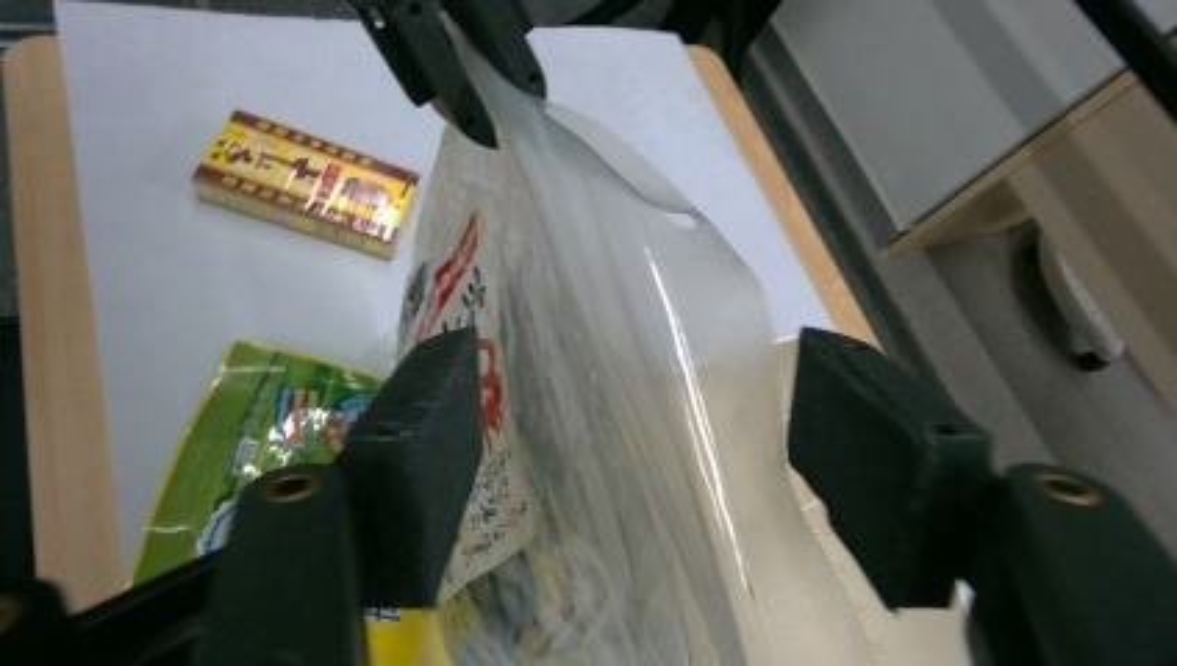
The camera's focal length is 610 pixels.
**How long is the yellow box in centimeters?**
12.1

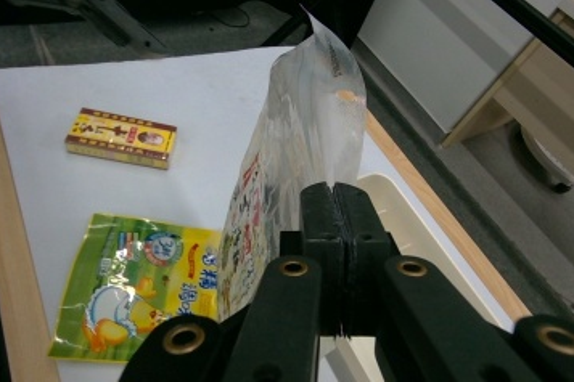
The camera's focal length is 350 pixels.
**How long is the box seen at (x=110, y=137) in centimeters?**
12.3

